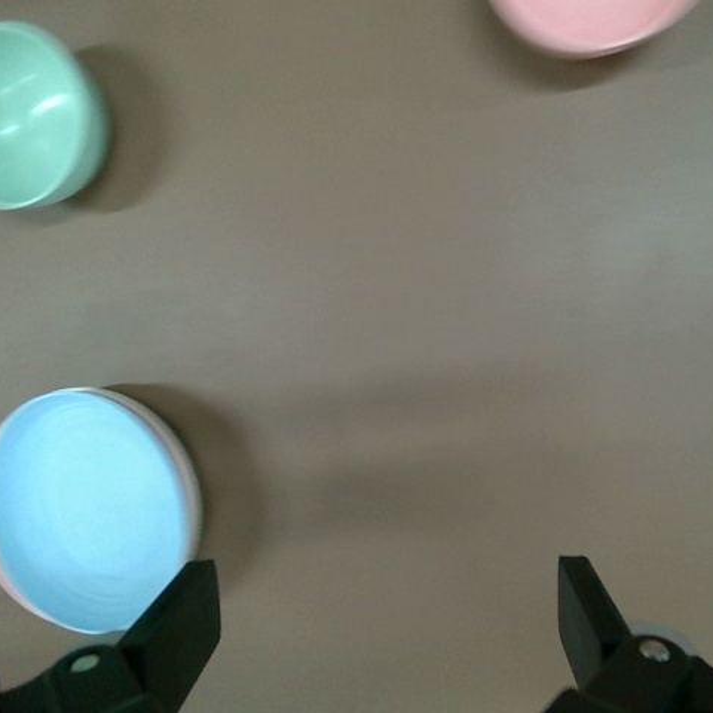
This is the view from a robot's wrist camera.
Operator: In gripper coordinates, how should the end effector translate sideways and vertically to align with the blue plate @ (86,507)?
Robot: left by 26.8 cm and down by 9.8 cm
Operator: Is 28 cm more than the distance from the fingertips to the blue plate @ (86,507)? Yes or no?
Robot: no
